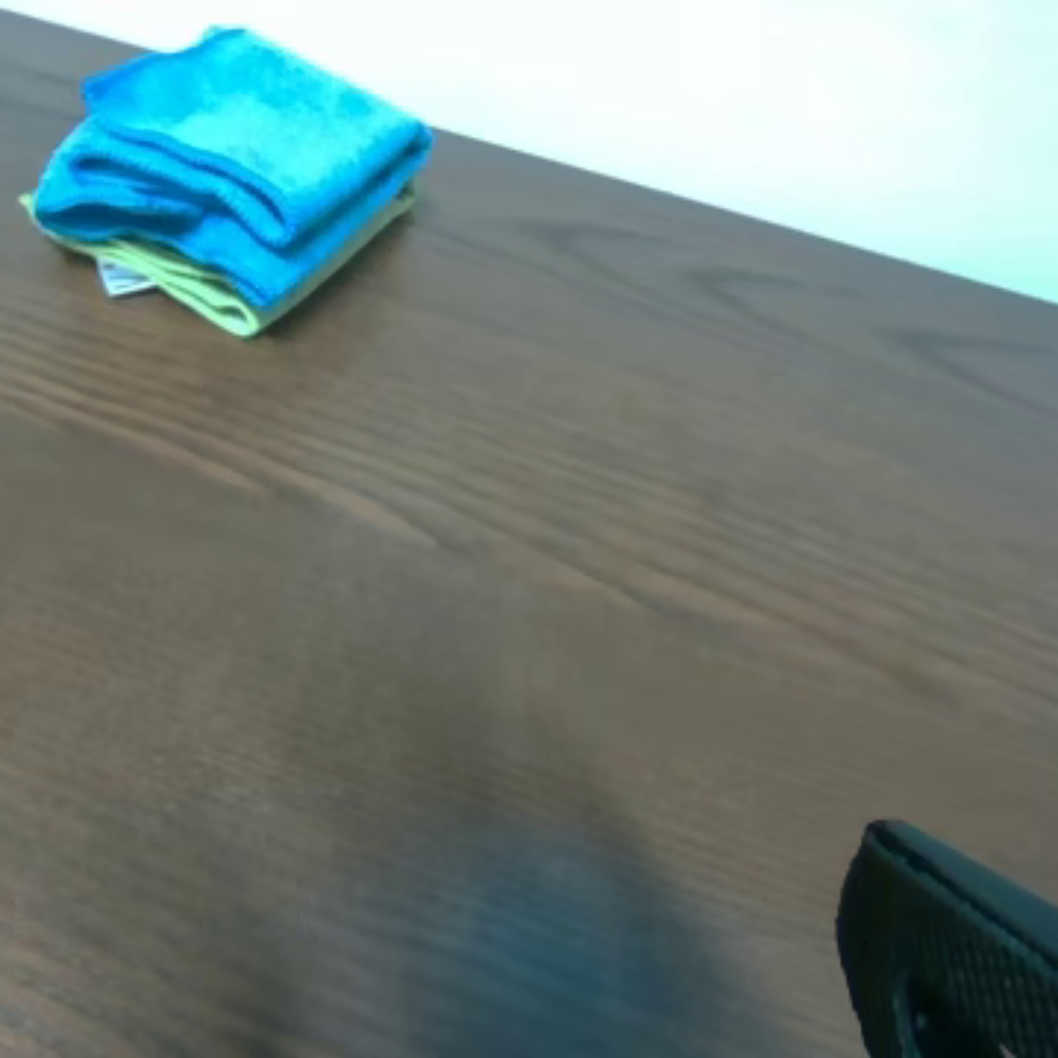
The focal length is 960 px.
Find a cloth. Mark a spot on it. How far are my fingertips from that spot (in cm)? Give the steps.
Where the fingertips would meet: at (388, 869), depth ≈ 9.5 cm
Cloth: at (236, 160), depth ≈ 35.1 cm
Ahead = object depth - fingertip depth = 35.1 - 9.5 = 25.6 cm
Right of the fingertips ≈ -5.9 cm
Down from the fingertips ≈ -17.0 cm
Distance = sqrt(ahead^2 + right^2 + down^2) = sqrt(25.6^2 + (-5.9)^2 + (-17.0)^2) = 31.3 cm
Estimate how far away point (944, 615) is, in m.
0.345
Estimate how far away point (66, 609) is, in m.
0.278
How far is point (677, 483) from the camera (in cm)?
37.1
